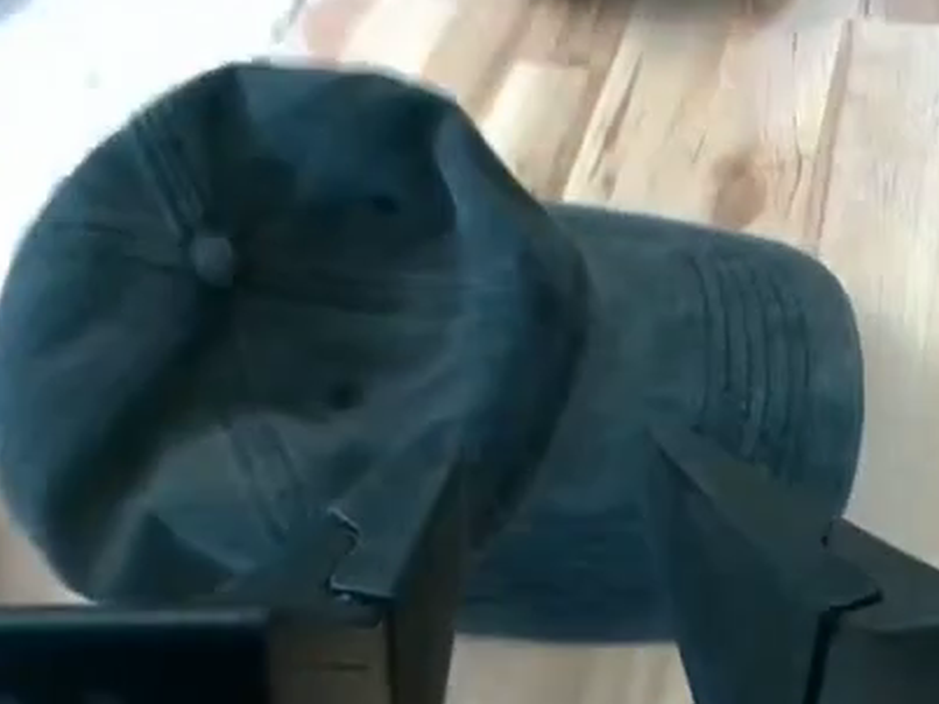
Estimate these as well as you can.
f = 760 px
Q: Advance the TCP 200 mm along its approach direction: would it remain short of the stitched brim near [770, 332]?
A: No.
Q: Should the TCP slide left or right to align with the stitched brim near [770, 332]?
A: Right.
